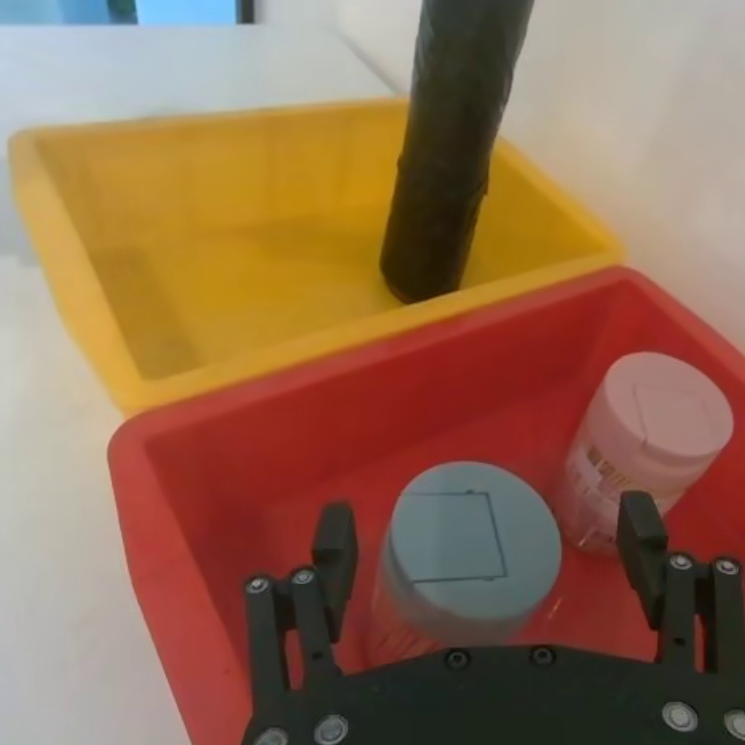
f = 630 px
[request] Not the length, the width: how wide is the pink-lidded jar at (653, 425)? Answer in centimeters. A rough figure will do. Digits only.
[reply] 5
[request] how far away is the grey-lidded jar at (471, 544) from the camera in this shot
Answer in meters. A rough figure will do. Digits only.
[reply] 0.17
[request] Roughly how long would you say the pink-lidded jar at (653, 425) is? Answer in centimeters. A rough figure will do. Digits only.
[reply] 9
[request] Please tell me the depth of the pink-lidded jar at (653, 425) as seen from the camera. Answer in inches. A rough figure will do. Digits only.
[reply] 9
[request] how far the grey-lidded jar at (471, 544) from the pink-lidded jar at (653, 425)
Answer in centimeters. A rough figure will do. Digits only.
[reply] 8
